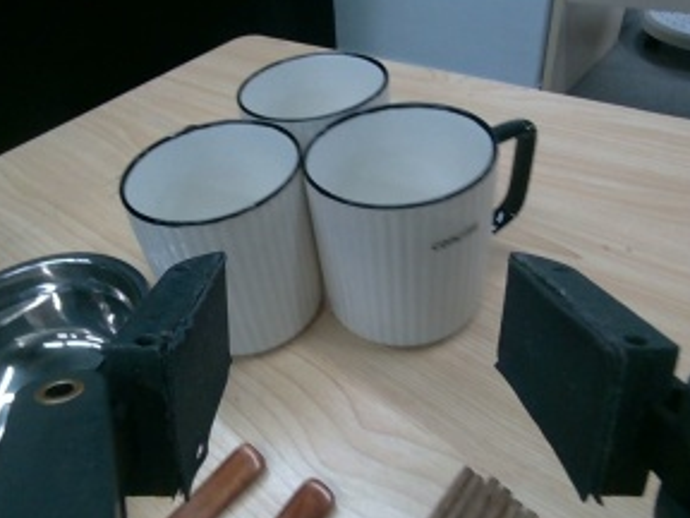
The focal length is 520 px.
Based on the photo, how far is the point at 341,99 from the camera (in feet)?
1.008

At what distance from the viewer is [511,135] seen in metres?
0.263

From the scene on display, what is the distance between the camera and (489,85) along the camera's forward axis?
47.7 cm

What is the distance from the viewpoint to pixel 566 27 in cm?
146.0

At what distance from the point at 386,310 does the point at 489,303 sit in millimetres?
72

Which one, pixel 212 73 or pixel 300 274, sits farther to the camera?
pixel 212 73

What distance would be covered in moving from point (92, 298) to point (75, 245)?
0.351ft

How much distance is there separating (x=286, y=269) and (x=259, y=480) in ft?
0.309

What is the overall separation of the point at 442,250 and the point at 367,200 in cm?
7.0

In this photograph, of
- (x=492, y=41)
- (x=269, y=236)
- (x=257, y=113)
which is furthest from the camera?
(x=492, y=41)

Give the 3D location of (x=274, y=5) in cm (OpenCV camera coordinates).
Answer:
(-20.6, -73.7, 150.1)

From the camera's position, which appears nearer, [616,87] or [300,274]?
[300,274]

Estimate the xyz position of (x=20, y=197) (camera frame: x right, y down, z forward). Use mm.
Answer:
(-271, -51, 421)

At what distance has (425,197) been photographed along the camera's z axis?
0.279 m

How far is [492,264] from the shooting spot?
1.015ft

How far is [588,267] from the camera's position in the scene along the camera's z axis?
0.985 feet

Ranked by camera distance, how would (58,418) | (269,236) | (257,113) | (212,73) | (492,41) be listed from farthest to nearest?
(492,41), (212,73), (257,113), (269,236), (58,418)

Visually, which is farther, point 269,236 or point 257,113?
point 257,113

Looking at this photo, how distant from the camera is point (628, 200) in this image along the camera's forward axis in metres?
0.339

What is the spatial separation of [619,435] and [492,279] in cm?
23.3

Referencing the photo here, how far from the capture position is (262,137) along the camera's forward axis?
0.266 meters

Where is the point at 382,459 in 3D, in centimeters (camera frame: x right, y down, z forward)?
(1.6, 8.7, 22.8)
